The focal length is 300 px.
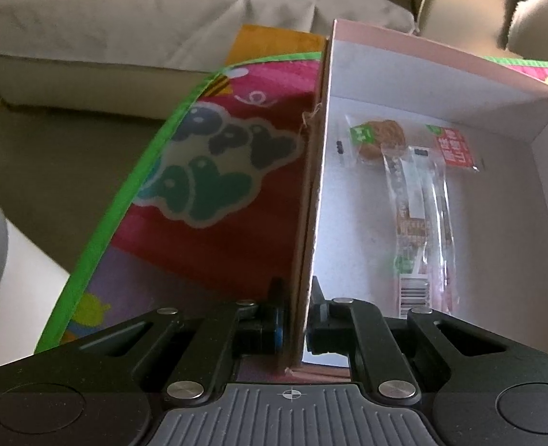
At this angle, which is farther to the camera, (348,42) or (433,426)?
(348,42)

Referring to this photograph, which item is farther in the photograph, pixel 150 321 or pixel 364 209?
pixel 364 209

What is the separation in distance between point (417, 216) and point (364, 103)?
10.7 cm

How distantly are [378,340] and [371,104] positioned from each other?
20.9cm

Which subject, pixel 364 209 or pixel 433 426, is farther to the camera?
pixel 364 209

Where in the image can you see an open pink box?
[457,59]

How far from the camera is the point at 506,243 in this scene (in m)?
0.175

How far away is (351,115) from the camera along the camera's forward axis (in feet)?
0.718

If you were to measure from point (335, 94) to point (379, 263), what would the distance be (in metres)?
0.143

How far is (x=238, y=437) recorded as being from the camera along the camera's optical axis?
0.043m

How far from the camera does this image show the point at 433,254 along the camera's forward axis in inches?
6.78

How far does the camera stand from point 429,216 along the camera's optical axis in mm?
183

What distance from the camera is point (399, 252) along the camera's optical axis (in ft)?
0.569

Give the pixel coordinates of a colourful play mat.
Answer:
[212,179]

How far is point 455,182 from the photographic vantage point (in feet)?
0.634

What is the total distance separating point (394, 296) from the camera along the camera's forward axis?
16.1 centimetres

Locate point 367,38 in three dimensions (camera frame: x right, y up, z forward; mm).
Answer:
(67, 134, 177)

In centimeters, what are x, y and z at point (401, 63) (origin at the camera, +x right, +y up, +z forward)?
(9.8, 12.2, 18.9)

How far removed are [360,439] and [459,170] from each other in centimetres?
21.9
